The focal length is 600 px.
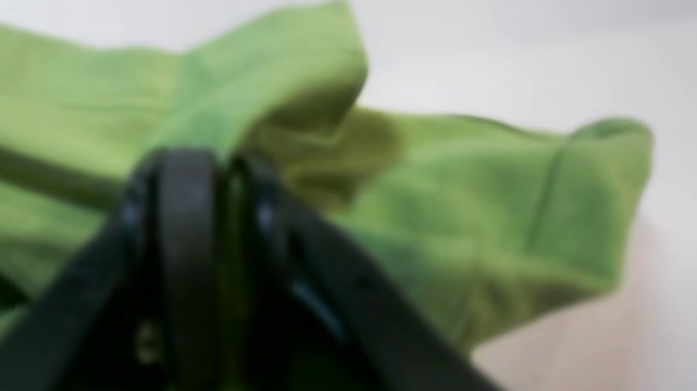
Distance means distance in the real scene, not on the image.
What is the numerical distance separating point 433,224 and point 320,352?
69 millimetres

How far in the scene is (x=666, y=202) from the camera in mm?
181

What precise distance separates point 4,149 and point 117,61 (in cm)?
3.3

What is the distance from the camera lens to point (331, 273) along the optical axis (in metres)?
0.083

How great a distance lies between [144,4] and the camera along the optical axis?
0.152m

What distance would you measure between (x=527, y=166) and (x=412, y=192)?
0.028m

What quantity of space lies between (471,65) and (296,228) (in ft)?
0.331

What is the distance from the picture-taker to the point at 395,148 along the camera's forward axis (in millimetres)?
150

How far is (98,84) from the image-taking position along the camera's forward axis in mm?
132

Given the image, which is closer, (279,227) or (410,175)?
(279,227)

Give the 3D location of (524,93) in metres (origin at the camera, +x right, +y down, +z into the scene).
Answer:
(0.046, -0.027, 0.178)

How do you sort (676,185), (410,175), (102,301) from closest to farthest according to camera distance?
1. (102,301)
2. (410,175)
3. (676,185)

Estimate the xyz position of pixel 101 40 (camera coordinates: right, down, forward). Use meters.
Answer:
(-0.063, -0.040, 0.146)

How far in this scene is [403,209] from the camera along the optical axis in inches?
5.72

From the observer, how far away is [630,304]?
0.554 ft

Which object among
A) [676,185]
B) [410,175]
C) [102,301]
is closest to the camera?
[102,301]

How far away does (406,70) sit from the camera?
0.169m

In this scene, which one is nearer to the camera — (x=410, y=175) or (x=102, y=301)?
(x=102, y=301)

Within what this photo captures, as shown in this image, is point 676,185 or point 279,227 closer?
point 279,227

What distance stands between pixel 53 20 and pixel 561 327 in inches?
5.85

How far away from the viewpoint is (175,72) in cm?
13.6

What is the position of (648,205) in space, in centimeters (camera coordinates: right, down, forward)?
(7.8, 0.4, 17.9)
